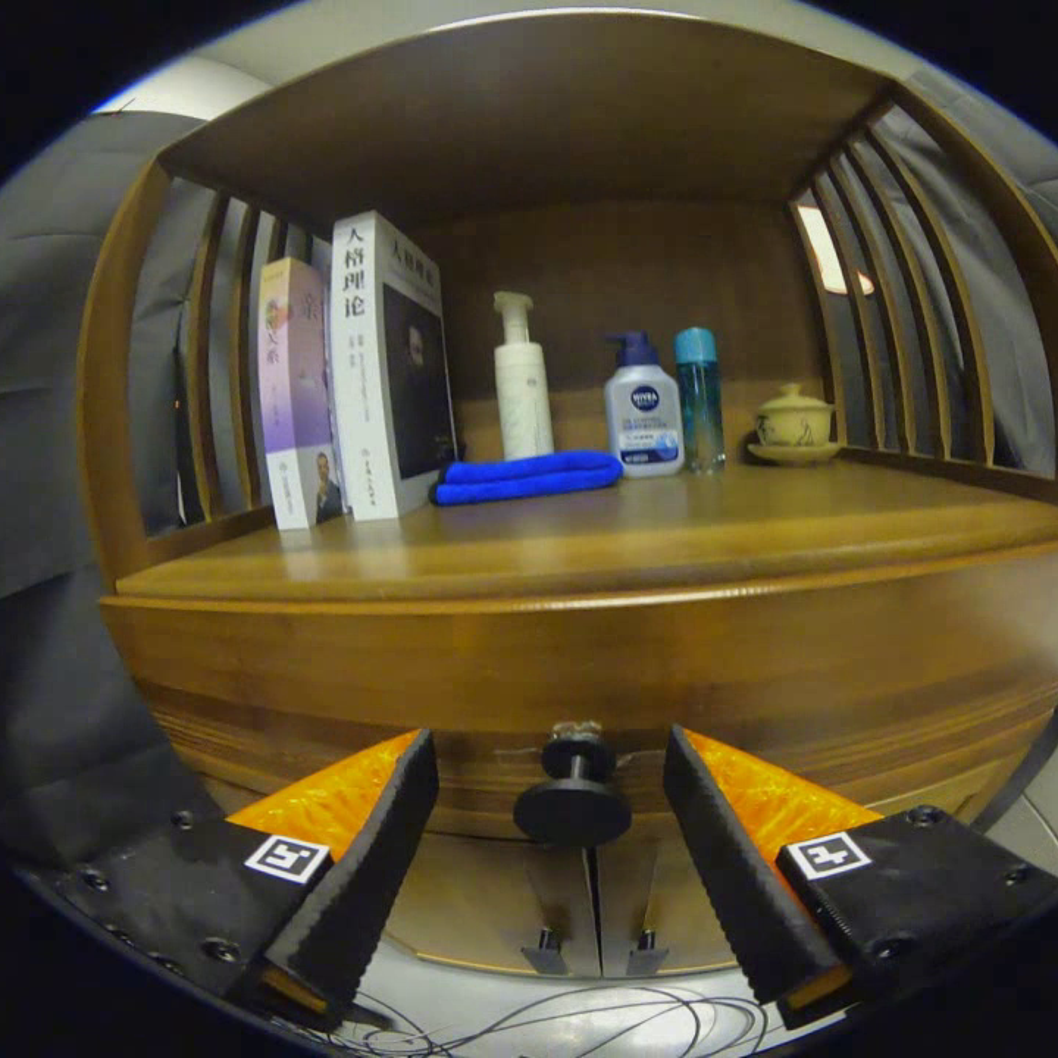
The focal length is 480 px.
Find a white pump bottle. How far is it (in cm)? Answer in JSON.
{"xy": [517, 354], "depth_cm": 36.7}
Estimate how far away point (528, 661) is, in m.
0.154
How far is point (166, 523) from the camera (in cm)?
58.0
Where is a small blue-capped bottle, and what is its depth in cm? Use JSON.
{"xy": [700, 391], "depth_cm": 37.4}
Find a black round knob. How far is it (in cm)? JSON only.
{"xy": [569, 813], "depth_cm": 11.7}
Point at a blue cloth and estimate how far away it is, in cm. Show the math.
Pixel: (563, 472)
Edge pixels: (434, 486), (622, 466)
Size in pixels = sqrt((622 - 434)^2 + (486 - 466)^2) = 189 px
Actual size: about 13.5 cm
Distance from the camera = focal length * actual size / size in pixels = 480 * 13.5 / 189 = 34.3 cm
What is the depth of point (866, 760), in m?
0.154
